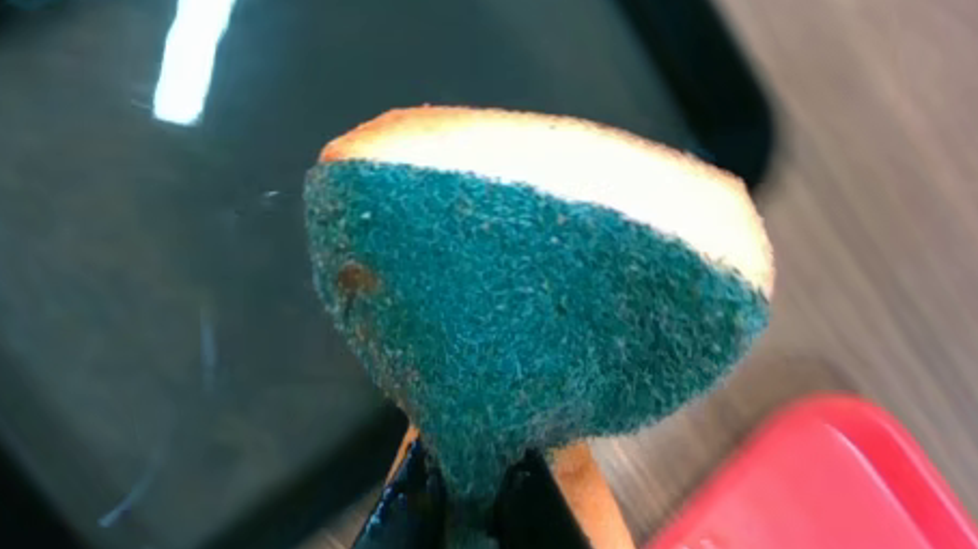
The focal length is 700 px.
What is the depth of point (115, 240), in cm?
21.8
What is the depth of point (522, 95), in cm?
25.1
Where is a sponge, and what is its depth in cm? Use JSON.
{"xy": [541, 250], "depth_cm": 7.4}
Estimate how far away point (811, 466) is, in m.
0.283
